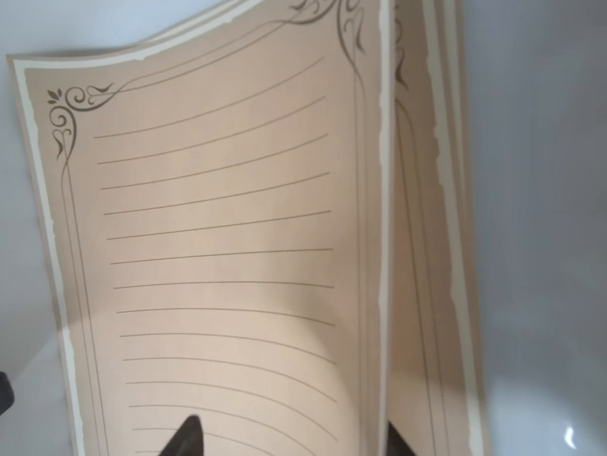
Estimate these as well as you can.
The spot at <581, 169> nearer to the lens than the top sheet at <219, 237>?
Yes

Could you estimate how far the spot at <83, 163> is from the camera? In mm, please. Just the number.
155

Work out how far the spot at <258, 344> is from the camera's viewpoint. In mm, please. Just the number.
134

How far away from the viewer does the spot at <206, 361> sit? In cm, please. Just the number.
14.3

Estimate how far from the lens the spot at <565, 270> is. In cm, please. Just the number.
9.3

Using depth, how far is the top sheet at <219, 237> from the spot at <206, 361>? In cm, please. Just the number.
5.5

